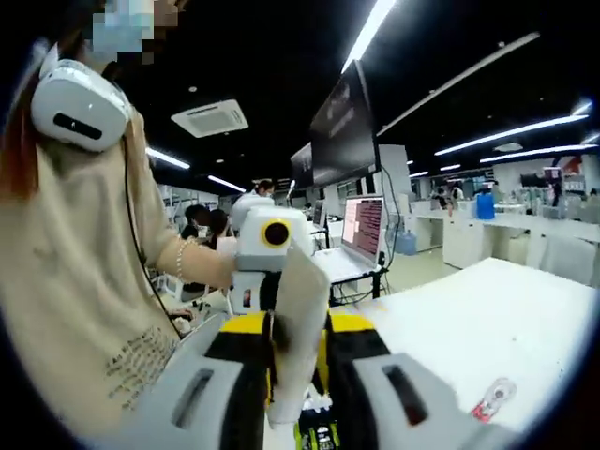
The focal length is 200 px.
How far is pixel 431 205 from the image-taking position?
10.515 ft

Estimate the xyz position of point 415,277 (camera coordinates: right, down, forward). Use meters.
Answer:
(1.536, 0.703, 2.165)

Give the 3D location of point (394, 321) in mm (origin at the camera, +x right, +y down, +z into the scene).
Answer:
(282, 284, 476)

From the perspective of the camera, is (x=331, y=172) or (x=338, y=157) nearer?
(x=338, y=157)

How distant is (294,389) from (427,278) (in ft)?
8.679

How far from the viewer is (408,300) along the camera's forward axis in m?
0.570

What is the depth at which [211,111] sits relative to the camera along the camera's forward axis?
6.755ft

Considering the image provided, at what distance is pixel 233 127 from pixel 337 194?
3.214 m

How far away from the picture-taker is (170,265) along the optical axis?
1.009 ft

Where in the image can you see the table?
(488,318)

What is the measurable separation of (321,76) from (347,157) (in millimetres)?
2045

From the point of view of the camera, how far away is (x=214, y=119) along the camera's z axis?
229.3 cm

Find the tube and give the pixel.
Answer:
[294,318]

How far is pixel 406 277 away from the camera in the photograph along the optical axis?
2.259 metres

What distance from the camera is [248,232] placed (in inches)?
7.00

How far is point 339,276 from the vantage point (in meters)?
0.597

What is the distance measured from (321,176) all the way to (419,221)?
3.184m

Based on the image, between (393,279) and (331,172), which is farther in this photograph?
(393,279)
